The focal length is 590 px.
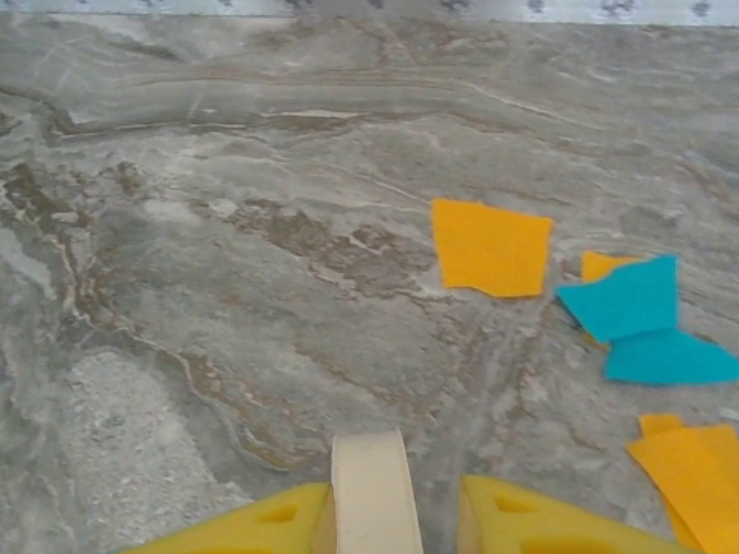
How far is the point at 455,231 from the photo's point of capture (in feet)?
1.08

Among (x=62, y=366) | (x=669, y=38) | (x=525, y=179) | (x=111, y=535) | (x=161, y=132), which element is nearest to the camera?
(x=111, y=535)

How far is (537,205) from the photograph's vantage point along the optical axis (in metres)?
0.34

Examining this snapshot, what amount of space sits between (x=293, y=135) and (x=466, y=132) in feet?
0.36

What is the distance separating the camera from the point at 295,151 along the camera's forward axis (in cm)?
37.4

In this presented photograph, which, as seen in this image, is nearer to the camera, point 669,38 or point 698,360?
point 698,360

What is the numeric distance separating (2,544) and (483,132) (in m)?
0.33

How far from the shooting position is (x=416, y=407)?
274 mm

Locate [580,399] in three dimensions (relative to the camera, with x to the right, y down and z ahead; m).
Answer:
(0.098, 0.057, 0.271)

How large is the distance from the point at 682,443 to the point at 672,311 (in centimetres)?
6.4

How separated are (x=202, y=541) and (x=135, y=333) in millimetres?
254

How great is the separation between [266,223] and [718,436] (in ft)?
0.82

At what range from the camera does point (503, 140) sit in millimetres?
369

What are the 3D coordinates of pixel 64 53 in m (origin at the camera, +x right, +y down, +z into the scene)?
(-0.226, -0.166, 0.445)

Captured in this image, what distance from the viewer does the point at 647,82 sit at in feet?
1.28

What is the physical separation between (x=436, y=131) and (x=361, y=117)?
0.05 meters

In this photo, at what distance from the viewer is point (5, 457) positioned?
0.894 ft

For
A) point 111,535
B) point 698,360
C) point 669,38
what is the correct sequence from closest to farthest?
point 111,535 < point 698,360 < point 669,38

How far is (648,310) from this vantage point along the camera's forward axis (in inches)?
11.28

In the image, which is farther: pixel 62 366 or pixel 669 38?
pixel 669 38

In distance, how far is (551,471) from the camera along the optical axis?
0.25 meters

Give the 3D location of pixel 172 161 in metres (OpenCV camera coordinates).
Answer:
(-0.123, -0.072, 0.375)

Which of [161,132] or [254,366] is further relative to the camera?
[161,132]
